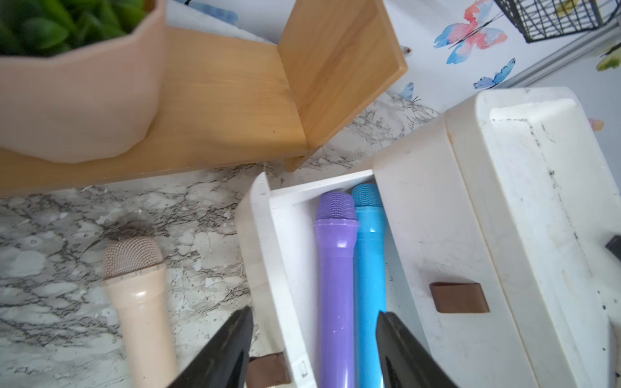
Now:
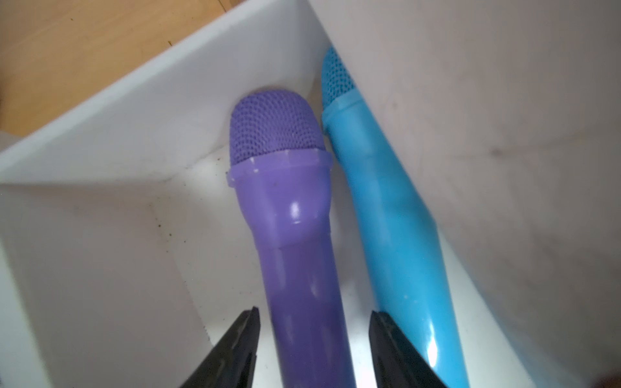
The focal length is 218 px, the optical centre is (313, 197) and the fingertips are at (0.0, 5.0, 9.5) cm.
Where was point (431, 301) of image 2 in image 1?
[382, 289]
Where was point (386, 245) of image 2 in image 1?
[369, 265]
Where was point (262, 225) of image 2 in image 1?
[331, 246]
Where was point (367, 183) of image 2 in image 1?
[368, 241]
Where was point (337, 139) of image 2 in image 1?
[361, 221]
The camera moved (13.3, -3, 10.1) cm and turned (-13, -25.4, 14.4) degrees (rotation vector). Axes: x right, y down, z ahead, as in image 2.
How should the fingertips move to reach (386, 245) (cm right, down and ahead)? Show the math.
Match in image 1: (369, 265)
Lens distortion: small
With the camera's turn undone = (369, 265) rotated by (13, 25.4, -14.4) degrees = (502, 191)
Shift in x = 502 - 386 = 116 px
Pixels from centre = 502 - 313 = 189 px
Depth = (focal length * move right - pixels from centre * move ahead) / shift = (218 * 13.3 - 189 * 10.1) / 116 = (2899.4 - 1908.9) / 116 = 990.5 / 116 = 8.5 cm
Right of the camera = (x - centre x) * depth / focal length = (386 - 313) * 8.5 / 218 = 2.8 cm
Down from the camera = (y - centre y) * depth / focal length = (245 - 197) * 8.5 / 218 = 1.9 cm
Offset = (right, down, depth) - fingertips = (2.8, 1.9, 8.5) - (0.0, 5.0, 9.5) = (2.8, -3.1, -1.0) cm
Would the fingertips close on that exact spot? no
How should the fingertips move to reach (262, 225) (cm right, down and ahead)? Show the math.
Match in image 1: (331, 246)
Lens distortion: small
With the camera's turn undone = (331, 246) rotated by (13, 25.4, -14.4) degrees = (444, 179)
Shift in x = 444 - 262 = 182 px
Pixels from centre = 444 - 313 = 131 px
Depth = (focal length * move right - pixels from centre * move ahead) / shift = (218 * 13.3 - 131 * 10.1) / 182 = (2899.4 - 1323.1) / 182 = 1576.3 / 182 = 8.7 cm
Right of the camera = (x - centre x) * depth / focal length = (262 - 313) * 8.7 / 218 = -2.0 cm
Down from the camera = (y - centre y) * depth / focal length = (225 - 197) * 8.7 / 218 = 1.1 cm
Offset = (right, down, depth) - fingertips = (-2.0, 1.1, 8.7) - (0.0, 5.0, 9.5) = (-2.0, -3.9, -0.8) cm
Would the fingertips close on that exact spot? no
